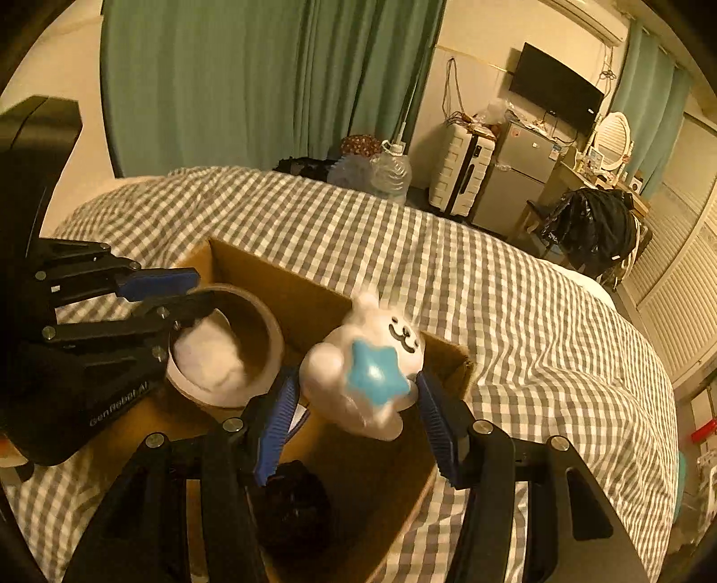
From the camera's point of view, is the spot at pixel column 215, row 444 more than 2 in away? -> Yes.
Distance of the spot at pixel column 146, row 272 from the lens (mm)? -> 128 mm.
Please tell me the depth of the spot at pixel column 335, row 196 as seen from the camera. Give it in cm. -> 39.1 cm.
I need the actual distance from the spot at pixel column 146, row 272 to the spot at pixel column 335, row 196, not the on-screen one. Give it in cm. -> 31.2 cm.
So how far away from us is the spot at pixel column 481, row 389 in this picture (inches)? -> 9.3 in.
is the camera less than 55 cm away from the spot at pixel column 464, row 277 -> Yes.
